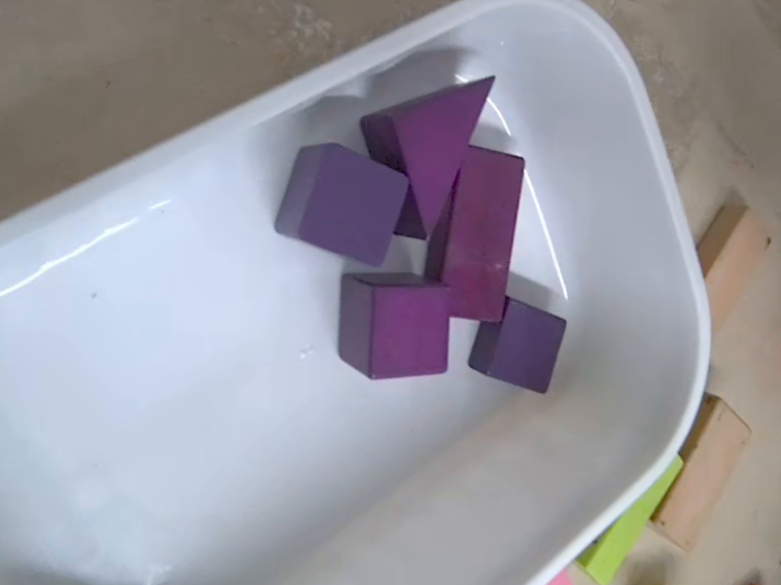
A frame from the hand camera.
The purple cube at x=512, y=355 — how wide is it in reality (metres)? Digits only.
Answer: 0.033
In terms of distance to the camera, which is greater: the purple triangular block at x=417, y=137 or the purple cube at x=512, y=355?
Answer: purple cube
